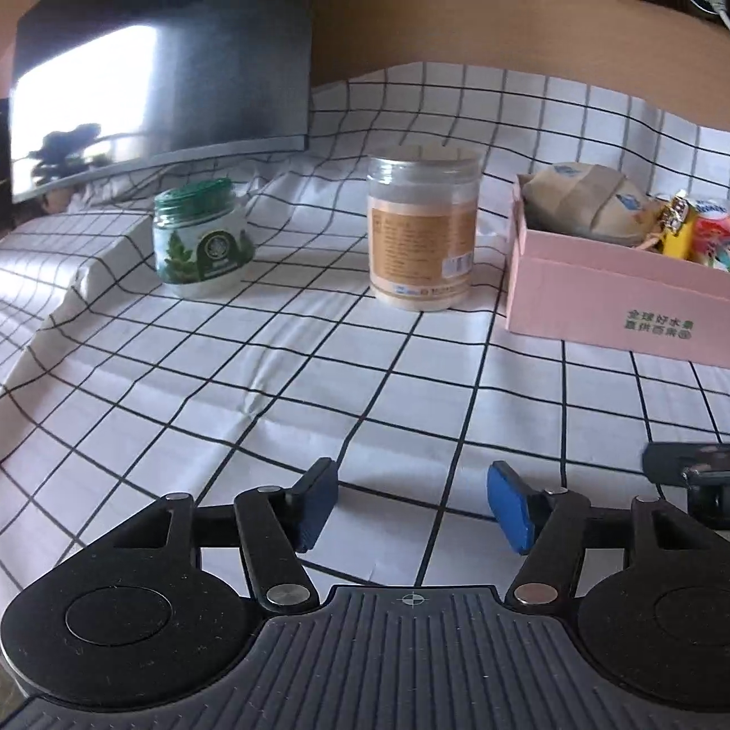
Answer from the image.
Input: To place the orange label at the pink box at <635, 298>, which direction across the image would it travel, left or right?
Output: Right
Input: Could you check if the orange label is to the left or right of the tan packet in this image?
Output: Left
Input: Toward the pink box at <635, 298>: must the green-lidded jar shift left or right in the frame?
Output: Right
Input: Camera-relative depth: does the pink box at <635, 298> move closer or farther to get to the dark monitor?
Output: Farther
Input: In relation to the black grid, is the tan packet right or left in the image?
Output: Right
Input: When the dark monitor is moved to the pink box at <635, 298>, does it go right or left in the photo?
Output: Right
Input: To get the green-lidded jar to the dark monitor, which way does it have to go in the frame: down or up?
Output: Up
